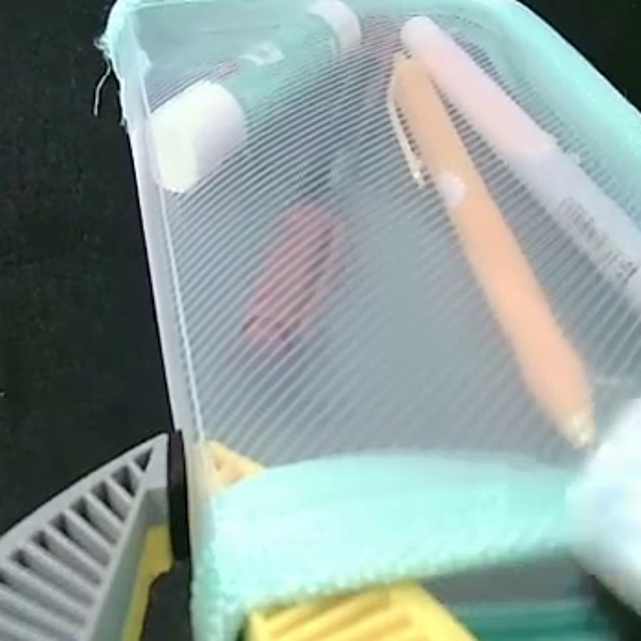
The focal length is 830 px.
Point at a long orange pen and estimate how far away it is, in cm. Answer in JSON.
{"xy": [533, 326], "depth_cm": 18.6}
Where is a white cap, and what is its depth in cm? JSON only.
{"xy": [199, 127], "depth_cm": 21.7}
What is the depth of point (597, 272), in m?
0.191
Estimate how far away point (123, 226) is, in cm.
26.5
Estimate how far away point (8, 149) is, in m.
0.271
